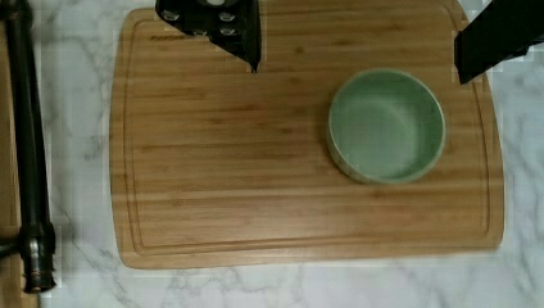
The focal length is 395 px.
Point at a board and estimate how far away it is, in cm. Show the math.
Pixel: (302, 135)
Edges: (111, 140), (495, 119)
Apparent span = √((495 − 111)² + (140 − 119)²) = 385 px
Real span ≈ 42.7 cm
Distance = focal length × real span / apparent span = 395 × 42.7 / 385 = 43.8 cm
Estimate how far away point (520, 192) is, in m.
0.45
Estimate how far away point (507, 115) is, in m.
0.46
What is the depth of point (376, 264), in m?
0.42
